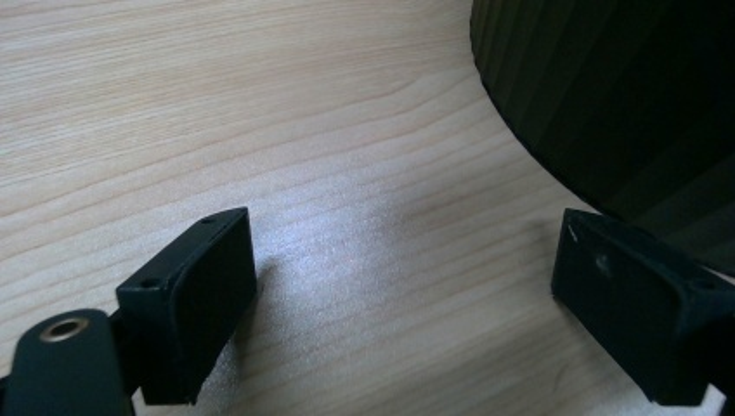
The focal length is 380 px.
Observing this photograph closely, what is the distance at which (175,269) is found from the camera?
6.4 cm

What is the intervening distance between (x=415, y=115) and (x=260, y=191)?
0.058 metres

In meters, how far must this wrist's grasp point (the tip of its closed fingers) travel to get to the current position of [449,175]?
0.024

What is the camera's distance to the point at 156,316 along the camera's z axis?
0.060 metres

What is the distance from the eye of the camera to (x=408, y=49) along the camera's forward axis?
0.146 metres

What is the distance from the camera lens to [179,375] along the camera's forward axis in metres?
0.063

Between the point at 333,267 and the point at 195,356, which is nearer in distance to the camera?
the point at 195,356

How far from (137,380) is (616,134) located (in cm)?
11.2

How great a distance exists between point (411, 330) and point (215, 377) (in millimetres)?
49

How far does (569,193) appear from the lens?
0.377 feet

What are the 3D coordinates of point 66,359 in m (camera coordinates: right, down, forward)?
(-0.043, 0.021, 0.053)

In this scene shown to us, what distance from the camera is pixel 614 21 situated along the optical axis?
7.8 cm

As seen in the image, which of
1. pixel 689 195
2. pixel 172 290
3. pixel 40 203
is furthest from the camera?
pixel 40 203

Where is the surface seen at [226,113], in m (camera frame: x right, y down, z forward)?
(-0.049, -0.033, 0.130)

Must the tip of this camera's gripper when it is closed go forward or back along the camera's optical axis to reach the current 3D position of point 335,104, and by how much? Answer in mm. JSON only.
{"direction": "forward", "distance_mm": 18}

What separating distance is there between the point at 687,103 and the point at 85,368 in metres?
0.113

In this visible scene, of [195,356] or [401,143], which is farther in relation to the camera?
[401,143]

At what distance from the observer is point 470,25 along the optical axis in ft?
0.494

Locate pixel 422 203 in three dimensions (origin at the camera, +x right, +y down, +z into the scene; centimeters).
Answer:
(1.6, -0.2, 11.3)

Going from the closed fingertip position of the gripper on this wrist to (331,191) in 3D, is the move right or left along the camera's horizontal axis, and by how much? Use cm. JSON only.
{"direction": "left", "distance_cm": 2.1}

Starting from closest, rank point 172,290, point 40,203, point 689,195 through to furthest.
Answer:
point 172,290 → point 689,195 → point 40,203

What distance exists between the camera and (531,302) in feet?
0.325

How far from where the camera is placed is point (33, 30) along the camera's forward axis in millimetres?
150

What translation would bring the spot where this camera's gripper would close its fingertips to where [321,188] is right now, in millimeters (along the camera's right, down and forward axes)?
(-24, -14, 2)

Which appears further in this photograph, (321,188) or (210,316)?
(321,188)

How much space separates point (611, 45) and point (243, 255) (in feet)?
0.304

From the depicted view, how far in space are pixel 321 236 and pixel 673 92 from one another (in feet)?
0.286
